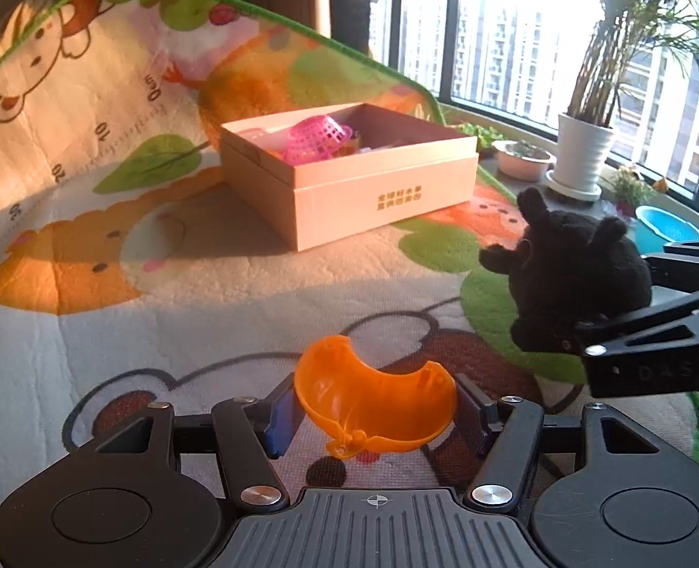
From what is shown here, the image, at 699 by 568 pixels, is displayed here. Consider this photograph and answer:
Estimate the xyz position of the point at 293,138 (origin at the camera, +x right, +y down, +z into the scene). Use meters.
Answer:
(-0.060, -0.153, 0.389)

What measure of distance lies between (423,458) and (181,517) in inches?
5.02

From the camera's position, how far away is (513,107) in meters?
2.30

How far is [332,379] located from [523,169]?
2049mm

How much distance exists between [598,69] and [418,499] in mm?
1962

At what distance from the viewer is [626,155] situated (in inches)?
65.12

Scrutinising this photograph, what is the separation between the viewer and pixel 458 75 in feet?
8.33

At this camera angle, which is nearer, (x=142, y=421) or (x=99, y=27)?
(x=142, y=421)

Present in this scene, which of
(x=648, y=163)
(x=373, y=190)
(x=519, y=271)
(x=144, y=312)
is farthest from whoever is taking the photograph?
(x=648, y=163)

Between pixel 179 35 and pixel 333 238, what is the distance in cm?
44.2

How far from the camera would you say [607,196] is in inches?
63.90

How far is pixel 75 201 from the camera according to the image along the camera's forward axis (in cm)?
39.0

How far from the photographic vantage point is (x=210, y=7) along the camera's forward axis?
449mm

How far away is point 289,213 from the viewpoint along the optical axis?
281mm

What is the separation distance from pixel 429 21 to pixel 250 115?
9.180 feet

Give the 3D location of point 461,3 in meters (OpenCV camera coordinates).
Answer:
(0.769, -2.012, 2.188)

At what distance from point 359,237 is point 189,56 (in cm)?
41.7

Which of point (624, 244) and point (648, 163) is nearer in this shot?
point (624, 244)

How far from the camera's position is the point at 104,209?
1.216 ft

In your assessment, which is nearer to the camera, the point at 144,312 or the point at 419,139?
the point at 144,312

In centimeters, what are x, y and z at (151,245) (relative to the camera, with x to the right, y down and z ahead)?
(-17.3, -3.3, 30.8)

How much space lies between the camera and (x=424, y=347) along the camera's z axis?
0.706 feet

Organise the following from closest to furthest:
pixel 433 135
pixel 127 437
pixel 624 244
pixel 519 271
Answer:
pixel 127 437 < pixel 624 244 < pixel 519 271 < pixel 433 135
